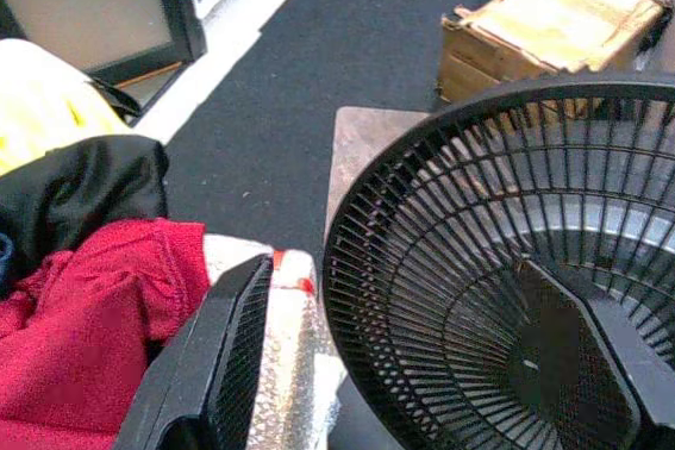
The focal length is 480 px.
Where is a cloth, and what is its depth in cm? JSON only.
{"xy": [89, 183], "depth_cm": 23.0}
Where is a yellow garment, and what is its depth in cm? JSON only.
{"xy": [33, 106], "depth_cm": 24.9}
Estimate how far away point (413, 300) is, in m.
0.30
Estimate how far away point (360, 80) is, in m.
1.00
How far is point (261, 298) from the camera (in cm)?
10.2
